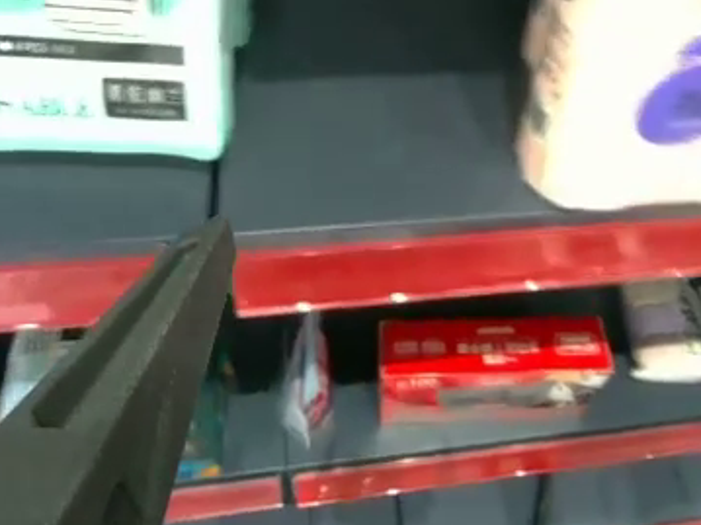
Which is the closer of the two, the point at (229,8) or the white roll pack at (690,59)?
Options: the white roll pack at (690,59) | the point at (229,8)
the white roll pack at (690,59)
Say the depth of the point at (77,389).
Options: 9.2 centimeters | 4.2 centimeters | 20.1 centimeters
9.2 centimeters
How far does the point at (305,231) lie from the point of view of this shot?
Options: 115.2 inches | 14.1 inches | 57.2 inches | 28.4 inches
14.1 inches
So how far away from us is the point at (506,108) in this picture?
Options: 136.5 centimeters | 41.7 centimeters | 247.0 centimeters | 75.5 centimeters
41.7 centimeters
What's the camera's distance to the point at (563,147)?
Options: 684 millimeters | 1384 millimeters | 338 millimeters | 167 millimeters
338 millimeters
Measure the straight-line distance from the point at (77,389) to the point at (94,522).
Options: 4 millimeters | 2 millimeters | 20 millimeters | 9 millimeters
20 millimeters
